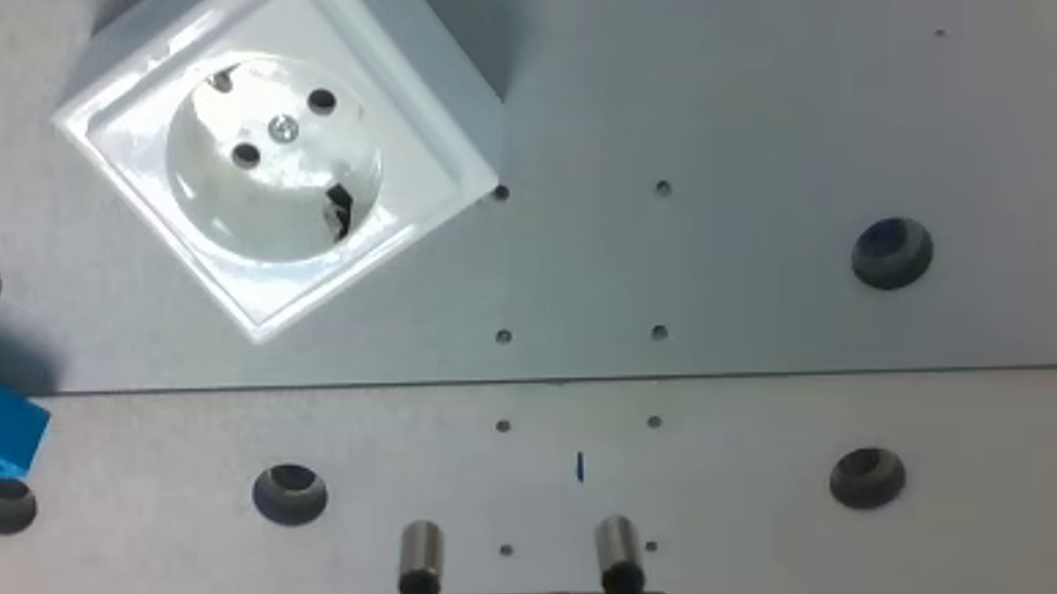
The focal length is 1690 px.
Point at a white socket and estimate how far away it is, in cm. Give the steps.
Location: (283, 110)
Edge pixels: (149, 221), (432, 9)
Size in pixels = sqrt((432 - 149)^2 + (221 - 9)^2) = 354 px
Real size: about 7.0 cm
Depth = focal length * real size / size in pixels = 1690 * 7.0 / 354 = 33.4 cm
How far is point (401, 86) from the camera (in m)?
0.305
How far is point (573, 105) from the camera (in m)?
0.359
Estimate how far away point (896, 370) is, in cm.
39.3
